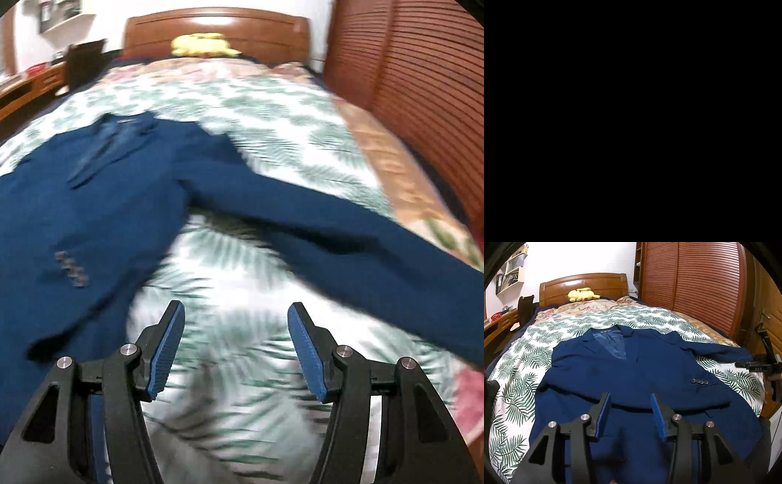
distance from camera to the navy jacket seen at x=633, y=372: 26.3 cm
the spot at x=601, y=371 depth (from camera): 25.5 cm
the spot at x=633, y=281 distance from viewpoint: 160.3 cm
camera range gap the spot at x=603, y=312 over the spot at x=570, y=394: 68.0 cm
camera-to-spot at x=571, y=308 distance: 108.0 cm
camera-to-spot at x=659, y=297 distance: 111.7 cm
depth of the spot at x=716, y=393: 19.7 cm
